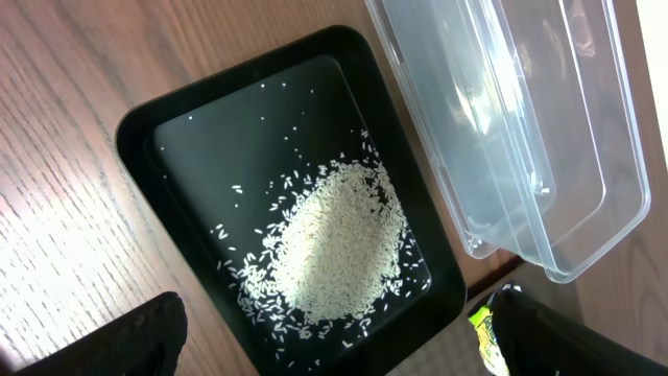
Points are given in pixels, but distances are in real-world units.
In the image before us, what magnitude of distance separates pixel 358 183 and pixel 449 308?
0.504 ft

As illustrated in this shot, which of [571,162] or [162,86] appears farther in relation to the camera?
[571,162]

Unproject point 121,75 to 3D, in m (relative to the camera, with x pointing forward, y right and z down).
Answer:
(0.225, -0.144, -0.076)

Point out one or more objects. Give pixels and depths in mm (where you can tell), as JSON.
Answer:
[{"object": "rice", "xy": [334, 245], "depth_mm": 294}, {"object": "clear tub", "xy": [522, 125]}, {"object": "black tray", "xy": [220, 147], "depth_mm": 252}]

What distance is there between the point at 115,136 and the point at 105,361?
0.180 metres

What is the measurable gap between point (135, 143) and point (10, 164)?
7.1cm

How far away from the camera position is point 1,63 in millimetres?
203

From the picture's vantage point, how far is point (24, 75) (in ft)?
0.679

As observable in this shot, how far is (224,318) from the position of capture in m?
0.259

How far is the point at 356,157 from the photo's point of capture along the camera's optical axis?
294mm

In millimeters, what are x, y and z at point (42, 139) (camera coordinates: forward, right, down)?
(213, -187, -32)

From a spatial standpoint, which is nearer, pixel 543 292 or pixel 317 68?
pixel 317 68

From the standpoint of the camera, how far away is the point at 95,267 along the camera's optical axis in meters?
0.230

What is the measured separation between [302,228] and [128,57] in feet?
0.567

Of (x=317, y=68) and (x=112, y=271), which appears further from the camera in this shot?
(x=317, y=68)

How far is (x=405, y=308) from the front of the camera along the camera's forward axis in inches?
13.02

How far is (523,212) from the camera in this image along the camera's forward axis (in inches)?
10.30

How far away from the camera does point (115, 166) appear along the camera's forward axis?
0.228 meters
